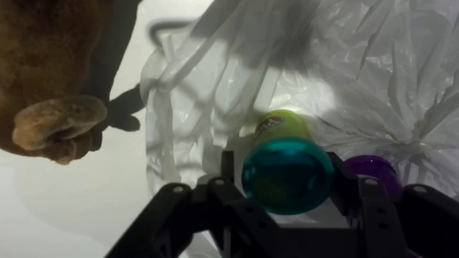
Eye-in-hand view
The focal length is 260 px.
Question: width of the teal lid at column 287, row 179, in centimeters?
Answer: About 5 centimeters.

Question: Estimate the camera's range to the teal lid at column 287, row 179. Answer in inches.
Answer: About 6 inches.

